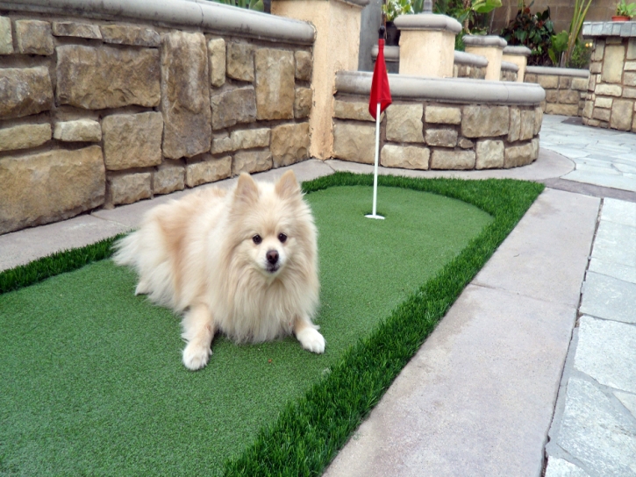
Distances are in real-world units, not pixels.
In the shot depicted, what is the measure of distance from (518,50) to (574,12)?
2472 millimetres

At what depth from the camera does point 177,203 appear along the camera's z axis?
3123 millimetres

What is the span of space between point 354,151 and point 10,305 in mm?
4773

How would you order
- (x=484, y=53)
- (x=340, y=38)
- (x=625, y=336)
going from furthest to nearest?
1. (x=484, y=53)
2. (x=340, y=38)
3. (x=625, y=336)

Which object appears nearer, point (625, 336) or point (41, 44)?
point (625, 336)

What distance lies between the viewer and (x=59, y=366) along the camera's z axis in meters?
2.27

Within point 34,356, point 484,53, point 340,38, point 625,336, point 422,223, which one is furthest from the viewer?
point 484,53

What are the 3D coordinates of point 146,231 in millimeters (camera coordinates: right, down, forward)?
(-1074, -47, 3160)

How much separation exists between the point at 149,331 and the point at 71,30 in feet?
7.89

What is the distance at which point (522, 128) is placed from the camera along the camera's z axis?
6879 mm

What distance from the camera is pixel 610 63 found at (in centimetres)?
1119

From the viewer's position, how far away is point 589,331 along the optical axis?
2.83 m

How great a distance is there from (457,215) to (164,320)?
313cm

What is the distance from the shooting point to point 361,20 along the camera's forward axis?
347 inches

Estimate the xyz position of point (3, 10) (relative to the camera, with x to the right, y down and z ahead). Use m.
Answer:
(-2.03, -1.48, 3.27)

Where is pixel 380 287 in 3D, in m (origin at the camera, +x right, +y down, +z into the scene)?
(0.41, 0.32, 3.29)

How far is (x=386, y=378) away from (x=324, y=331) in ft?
1.78

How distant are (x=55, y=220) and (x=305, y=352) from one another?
2.51m

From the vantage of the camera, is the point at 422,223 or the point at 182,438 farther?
the point at 422,223

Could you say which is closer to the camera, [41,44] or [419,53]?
[41,44]

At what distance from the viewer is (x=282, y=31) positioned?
5.65m

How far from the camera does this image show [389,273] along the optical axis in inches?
138

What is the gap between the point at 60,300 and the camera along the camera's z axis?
113 inches
